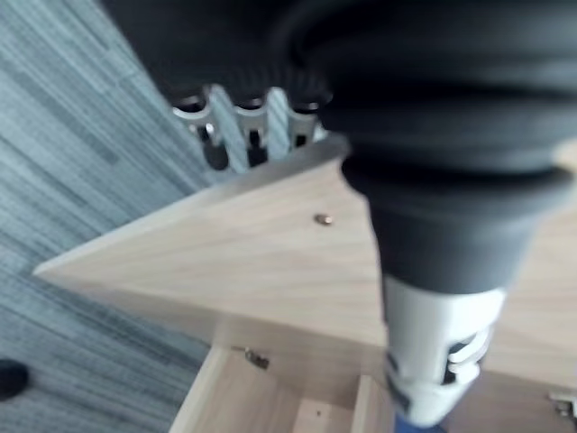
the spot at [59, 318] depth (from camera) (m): 0.508
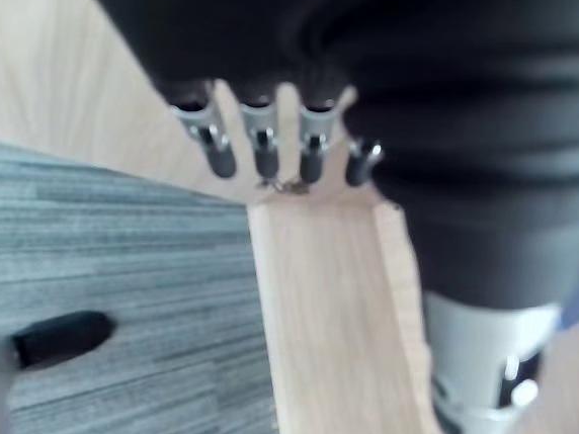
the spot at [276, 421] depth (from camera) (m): 0.605
